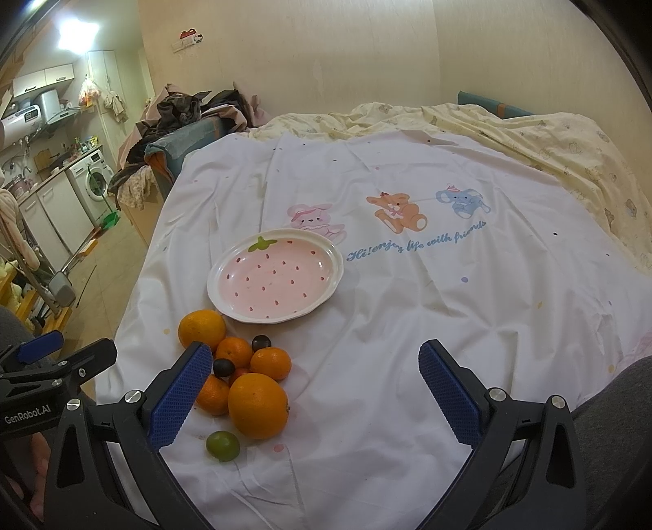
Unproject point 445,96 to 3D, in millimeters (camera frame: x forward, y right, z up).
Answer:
(1316, 933, 1271)

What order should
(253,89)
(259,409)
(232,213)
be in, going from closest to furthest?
(259,409) < (232,213) < (253,89)

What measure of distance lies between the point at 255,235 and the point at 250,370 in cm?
24.1

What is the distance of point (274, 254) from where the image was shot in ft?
1.36

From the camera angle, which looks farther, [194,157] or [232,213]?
[194,157]

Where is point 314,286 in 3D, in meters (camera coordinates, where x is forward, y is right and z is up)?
(0.354, -0.003, -0.021)

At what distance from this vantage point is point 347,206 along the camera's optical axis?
48.5 cm

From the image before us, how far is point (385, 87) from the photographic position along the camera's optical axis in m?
1.35

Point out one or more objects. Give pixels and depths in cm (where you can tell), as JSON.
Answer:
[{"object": "yellow quilt", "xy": [550, 143]}, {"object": "green lime", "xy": [222, 445], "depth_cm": 17.4}, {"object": "white printed sheet", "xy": [408, 326], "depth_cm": 27.8}, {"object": "pink strawberry-pattern plate", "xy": [228, 302], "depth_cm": 33.5}]

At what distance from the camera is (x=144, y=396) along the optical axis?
0.210 ft

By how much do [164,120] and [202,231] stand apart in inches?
25.63

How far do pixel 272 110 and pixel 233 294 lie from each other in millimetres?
1495

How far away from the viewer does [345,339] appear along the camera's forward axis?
0.880ft

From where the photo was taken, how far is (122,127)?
6.545 ft

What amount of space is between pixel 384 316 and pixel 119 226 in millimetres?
2488

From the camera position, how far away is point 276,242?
422 mm

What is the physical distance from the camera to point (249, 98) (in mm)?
1174

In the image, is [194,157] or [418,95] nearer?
[194,157]
